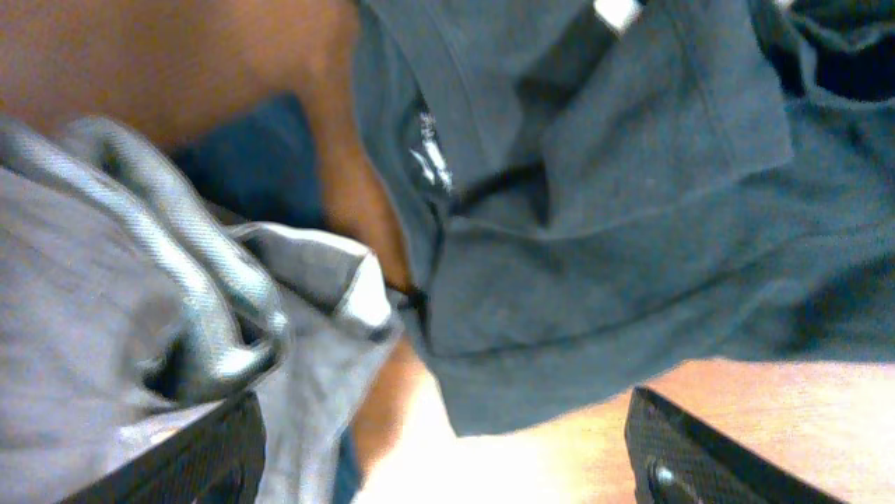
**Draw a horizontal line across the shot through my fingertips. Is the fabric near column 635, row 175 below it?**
No.

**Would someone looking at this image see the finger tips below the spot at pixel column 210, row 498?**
No.

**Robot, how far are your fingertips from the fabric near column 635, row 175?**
5.8 inches.

